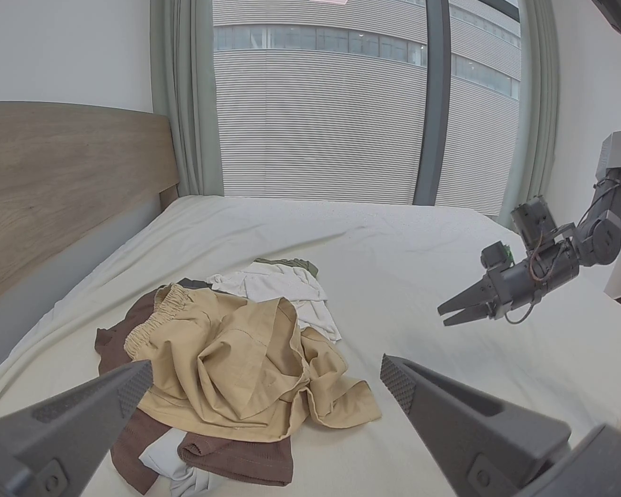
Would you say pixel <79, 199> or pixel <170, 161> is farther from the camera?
pixel <170, 161>
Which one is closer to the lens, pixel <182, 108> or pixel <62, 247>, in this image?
pixel <62, 247>
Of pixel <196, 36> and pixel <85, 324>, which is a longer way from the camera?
pixel <196, 36>
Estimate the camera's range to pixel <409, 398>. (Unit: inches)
about 3.3 in
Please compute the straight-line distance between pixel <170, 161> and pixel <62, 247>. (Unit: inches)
about 33.9 in
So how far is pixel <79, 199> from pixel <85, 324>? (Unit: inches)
about 15.0 in
